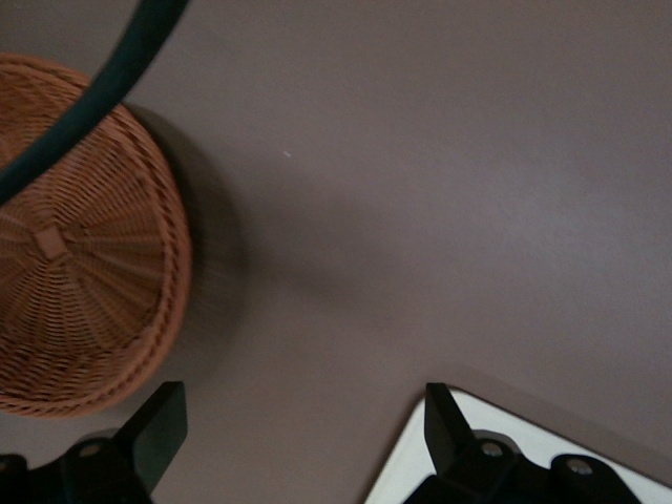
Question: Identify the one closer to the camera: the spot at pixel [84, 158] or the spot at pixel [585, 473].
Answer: spot at pixel [585, 473]

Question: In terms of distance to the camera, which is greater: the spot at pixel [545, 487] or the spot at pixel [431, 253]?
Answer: spot at pixel [431, 253]

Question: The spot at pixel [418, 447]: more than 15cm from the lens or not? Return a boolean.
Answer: true

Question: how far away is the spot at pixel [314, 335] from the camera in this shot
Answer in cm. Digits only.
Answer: 36.1

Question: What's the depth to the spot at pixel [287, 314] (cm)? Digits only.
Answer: 36.1

